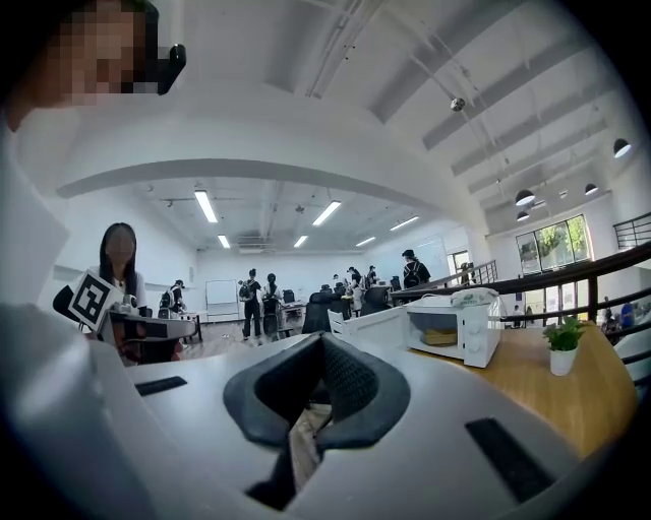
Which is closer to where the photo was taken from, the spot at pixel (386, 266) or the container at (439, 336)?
container at (439, 336)

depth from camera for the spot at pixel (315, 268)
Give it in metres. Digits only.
6.449

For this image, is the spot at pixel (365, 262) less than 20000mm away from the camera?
yes

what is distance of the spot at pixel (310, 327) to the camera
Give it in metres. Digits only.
2.042

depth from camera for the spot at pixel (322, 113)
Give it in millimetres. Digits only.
1465

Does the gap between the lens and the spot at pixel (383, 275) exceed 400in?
no

